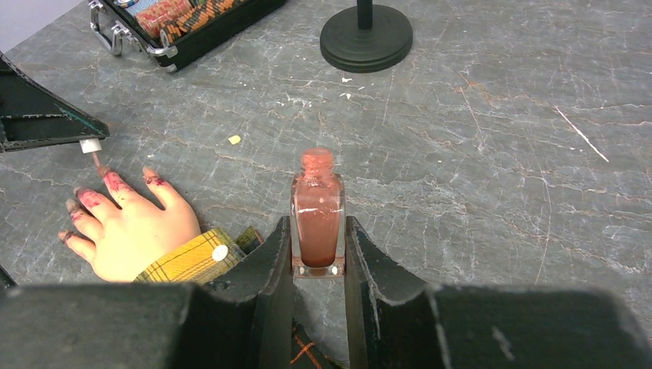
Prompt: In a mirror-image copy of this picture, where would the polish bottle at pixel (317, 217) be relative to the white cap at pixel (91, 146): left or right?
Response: Left.

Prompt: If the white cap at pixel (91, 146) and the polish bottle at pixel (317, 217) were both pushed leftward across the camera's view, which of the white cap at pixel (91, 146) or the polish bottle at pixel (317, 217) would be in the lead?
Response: The white cap.

